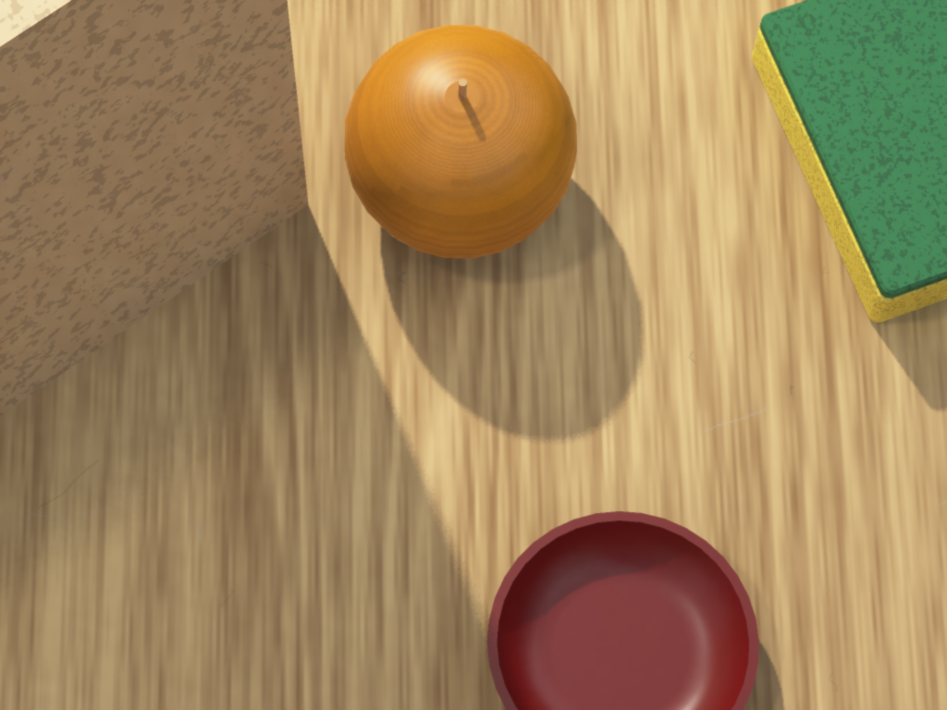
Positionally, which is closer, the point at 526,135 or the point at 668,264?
the point at 526,135

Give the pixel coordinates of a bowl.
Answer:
(622, 621)

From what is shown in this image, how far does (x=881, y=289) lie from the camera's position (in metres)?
0.837

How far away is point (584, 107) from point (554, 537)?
6.08 inches

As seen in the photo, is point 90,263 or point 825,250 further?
point 825,250

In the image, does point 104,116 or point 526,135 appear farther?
point 526,135

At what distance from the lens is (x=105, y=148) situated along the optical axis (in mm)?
735

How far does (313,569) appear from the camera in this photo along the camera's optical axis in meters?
0.832

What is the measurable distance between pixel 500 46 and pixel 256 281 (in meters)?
0.114

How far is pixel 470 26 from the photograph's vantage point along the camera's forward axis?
0.835 m

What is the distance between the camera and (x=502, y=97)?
0.813 metres

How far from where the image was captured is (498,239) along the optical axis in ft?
2.719

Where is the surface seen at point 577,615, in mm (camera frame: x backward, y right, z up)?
(-824, 32, -81)

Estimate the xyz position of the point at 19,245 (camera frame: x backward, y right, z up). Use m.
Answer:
(-0.750, -0.128, 0.031)

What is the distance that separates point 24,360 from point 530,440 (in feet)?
0.529

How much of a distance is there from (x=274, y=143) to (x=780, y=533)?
201mm

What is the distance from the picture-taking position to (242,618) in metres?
0.826

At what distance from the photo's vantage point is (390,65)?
82.5cm
